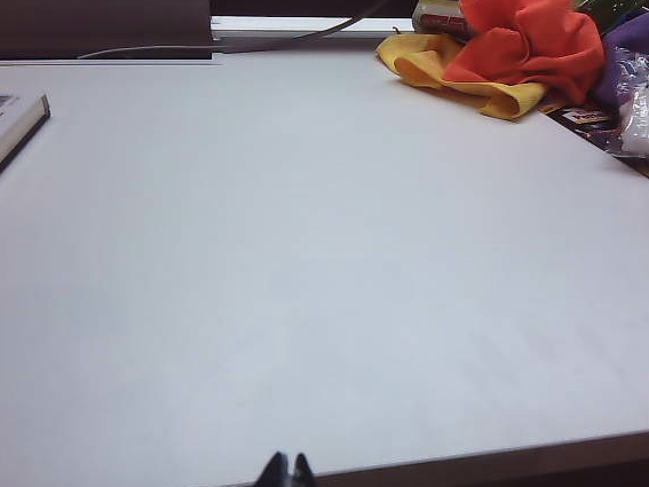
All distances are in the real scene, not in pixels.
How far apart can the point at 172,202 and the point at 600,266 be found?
0.977ft

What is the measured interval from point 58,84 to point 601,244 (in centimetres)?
54.3

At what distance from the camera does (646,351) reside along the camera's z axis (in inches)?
10.94

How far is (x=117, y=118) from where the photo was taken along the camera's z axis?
0.498m

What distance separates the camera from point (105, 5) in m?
0.679

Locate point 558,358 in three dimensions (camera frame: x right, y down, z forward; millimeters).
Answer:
(123, 60, 272)

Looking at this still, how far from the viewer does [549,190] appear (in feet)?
1.369

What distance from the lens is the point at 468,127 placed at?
1.695 feet

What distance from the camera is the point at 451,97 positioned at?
0.581m

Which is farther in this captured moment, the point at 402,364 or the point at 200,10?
the point at 200,10

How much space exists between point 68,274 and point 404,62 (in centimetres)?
44.7

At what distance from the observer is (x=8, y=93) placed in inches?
18.69

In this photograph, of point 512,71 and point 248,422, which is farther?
point 512,71

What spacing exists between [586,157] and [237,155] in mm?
311

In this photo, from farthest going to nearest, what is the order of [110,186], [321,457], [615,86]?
[615,86], [110,186], [321,457]

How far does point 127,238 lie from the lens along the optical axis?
1.129ft

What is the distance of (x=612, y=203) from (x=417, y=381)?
0.253 m

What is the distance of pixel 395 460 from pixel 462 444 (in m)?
0.032

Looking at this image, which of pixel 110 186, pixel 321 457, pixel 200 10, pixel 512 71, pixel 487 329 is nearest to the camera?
pixel 321 457

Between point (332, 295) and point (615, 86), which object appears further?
point (615, 86)

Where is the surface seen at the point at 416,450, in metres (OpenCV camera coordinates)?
(0.040, 0.090, 0.226)

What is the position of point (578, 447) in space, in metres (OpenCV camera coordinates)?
(0.115, 0.092, 0.233)

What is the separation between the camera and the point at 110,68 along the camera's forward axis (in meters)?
0.612
